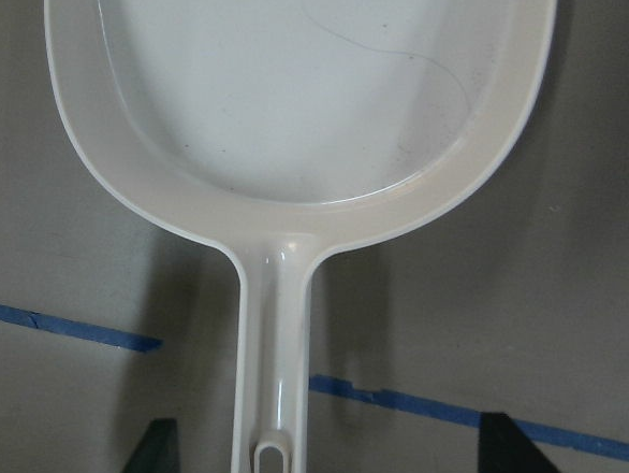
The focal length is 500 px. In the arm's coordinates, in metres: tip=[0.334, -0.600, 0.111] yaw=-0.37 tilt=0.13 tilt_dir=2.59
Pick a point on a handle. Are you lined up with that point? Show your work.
Handle: pixel (275, 269)
Spot straight below the gripper: (338, 332)
Offset right in the image: about -0.025 m
Offset up in the image: about 0.044 m
Image right, in the arm's axes = (cos(yaw), sin(yaw)) = (cos(-0.37), sin(-0.37)) = (0.932, -0.362)
Image up, in the arm's axes = (-sin(yaw), cos(yaw)) = (0.362, 0.932)
Move = offset right * image right + offset up * image up = -0.025 * (0.932, -0.362) + 0.044 * (0.362, 0.932) = (-0.007, 0.050) m
New position = tip + move = (0.334, -0.600) + (-0.007, 0.050) = (0.327, -0.550) m
Distance to move = sqrt((-0.007)^2 + 0.050^2) = 0.050 m
Lined up (within 0.02 m)? 0.050 >= 0.02, so no
